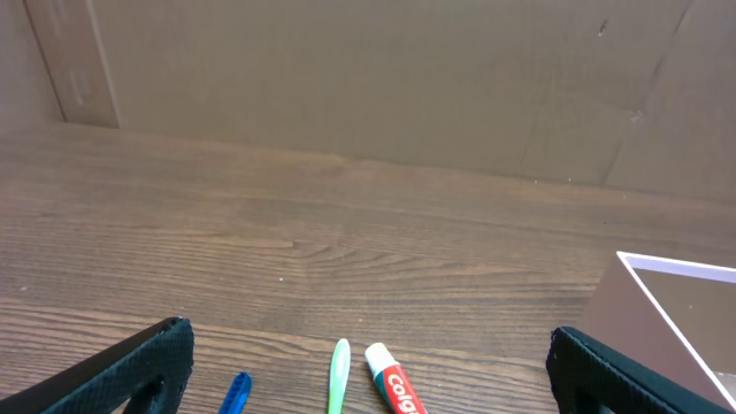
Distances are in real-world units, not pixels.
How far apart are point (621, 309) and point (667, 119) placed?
0.47 metres

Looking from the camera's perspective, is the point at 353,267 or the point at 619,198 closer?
the point at 353,267

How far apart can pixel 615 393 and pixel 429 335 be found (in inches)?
9.90

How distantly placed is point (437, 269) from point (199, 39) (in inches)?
18.01

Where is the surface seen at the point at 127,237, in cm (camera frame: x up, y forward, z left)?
(-3.0, 37.6, 24.6)

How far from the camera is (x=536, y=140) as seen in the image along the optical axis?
1.917 feet

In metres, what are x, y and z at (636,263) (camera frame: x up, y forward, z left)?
(-0.039, 0.260, -0.188)

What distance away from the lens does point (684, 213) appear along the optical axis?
56.5 cm

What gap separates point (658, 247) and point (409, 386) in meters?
0.41

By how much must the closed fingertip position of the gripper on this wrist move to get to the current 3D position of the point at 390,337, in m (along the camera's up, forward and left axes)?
(-0.072, 0.209, -0.018)

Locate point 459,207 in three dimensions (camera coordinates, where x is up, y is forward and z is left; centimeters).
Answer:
(0.1, 50.5, -12.2)

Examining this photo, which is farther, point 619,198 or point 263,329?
point 619,198

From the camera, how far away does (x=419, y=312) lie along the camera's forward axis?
1.089 ft

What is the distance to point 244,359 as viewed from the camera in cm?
27.2

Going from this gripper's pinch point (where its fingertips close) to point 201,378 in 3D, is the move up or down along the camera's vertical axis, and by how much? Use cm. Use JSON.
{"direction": "down", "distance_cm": 8.4}

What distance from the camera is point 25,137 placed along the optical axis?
1.798 ft

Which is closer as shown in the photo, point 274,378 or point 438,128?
point 274,378

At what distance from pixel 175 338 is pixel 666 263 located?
30.6 cm

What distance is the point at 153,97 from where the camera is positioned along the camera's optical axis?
0.58 metres

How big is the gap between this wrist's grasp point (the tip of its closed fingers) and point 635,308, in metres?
0.22

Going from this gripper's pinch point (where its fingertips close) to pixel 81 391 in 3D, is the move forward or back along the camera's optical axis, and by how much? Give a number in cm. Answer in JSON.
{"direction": "back", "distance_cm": 3.5}

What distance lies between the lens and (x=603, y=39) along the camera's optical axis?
50.6cm

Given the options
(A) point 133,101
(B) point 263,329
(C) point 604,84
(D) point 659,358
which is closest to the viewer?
(D) point 659,358

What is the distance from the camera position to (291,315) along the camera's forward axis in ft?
1.03

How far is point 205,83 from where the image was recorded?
1.836ft

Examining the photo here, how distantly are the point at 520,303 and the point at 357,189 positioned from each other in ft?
0.84

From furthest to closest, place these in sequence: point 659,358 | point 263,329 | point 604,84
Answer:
1. point 604,84
2. point 263,329
3. point 659,358
